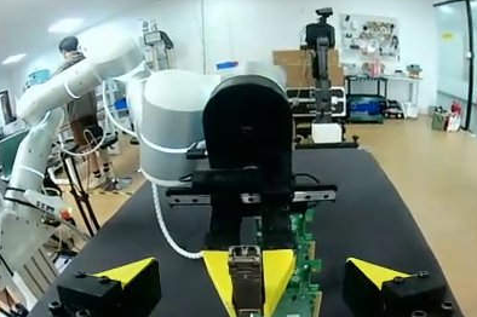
> How far away does the module located at (246, 269) sit from the point where this was shot?
A. 4.3 inches B. 8.8 inches
A
> How wide does the module located at (246, 269) measure? Answer in inches.
0.6 inches
